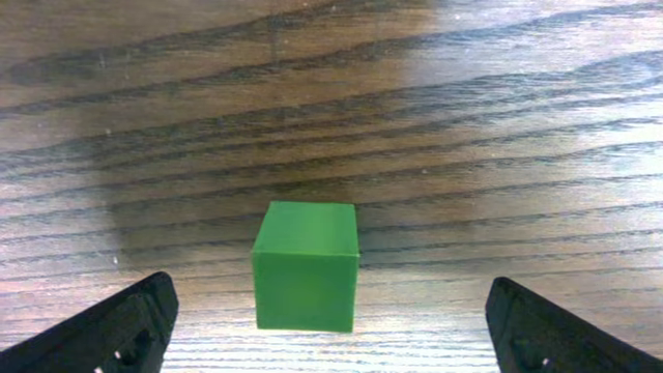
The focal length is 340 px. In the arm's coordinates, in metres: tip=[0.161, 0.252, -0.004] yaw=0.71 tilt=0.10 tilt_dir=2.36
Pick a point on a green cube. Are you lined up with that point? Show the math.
Green cube: pixel (305, 248)
Going straight down, the gripper lands at: (330, 294)
Gap right in the image ≈ -0.007 m
Gap up in the image ≈ 0.021 m
Image right, in the arm's axes = (cos(yaw), sin(yaw)) = (cos(0.71), sin(0.71)) = (0.758, 0.652)
Image up, in the arm's axes = (-sin(yaw), cos(yaw)) = (-0.652, 0.758)
Move = gap right × image right + gap up × image up = -0.007 × (0.758, 0.652) + 0.021 × (-0.652, 0.758) = (-0.019, 0.011) m
Target = tip + move = (0.161, 0.252) + (-0.019, 0.011) = (0.142, 0.263) m
Distance to move = √((-0.019)² + 0.011²) = 0.022 m
Lined up (within 0.02 m)? 0.022 ≥ 0.02, so no
